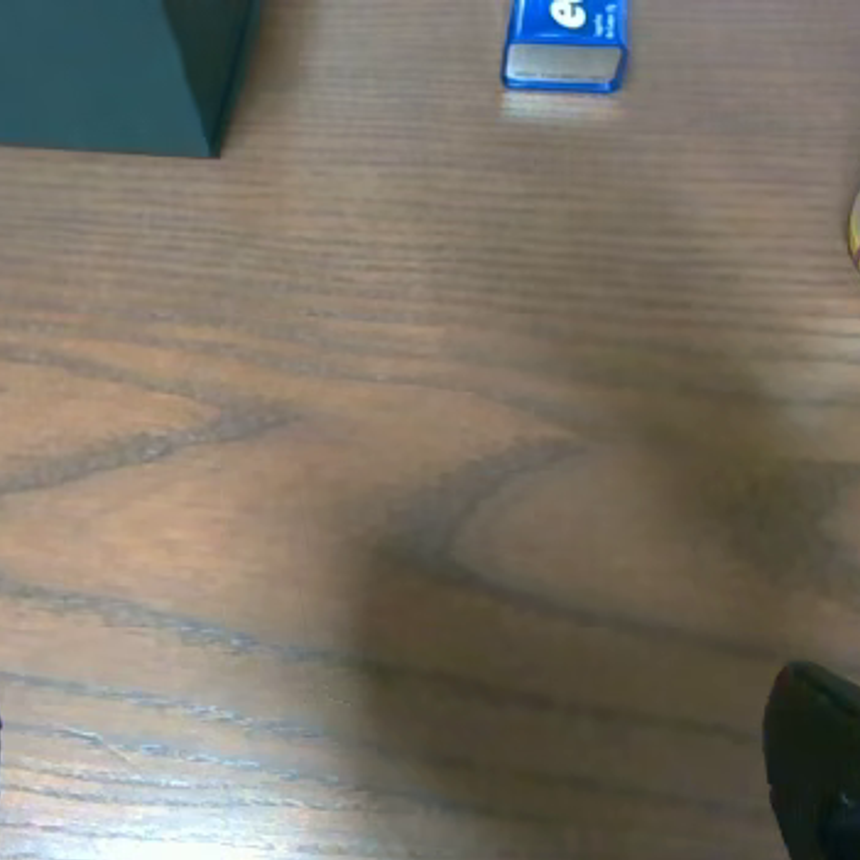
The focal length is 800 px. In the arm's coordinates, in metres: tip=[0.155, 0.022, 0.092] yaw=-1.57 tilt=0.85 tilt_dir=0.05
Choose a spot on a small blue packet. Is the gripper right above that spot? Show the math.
Small blue packet: pixel (564, 52)
Going straight down, the gripper lands at: (393, 762)
Error right in the image ≈ 0.054 m
Error up in the image ≈ 0.207 m
Image right, in the arm's axes = (cos(yaw), sin(yaw)) = (cos(-1.57), sin(-1.57)) = (0.001, -1.000)
Image up, in the arm's axes = (-sin(yaw), cos(yaw)) = (1.000, 0.001)
Move = error right × image right + error up × image up = 0.054 × (0.001, -1.000) + 0.207 × (1.000, 0.001) = (0.207, -0.054) m
Target = tip + move = (0.155, 0.022) + (0.207, -0.054) = (0.362, -0.032) m
Length of the move = √(0.207² + (-0.054)²) = 0.214 m
Lined up (within 0.02 m)? 0.214 ≥ 0.02, so no
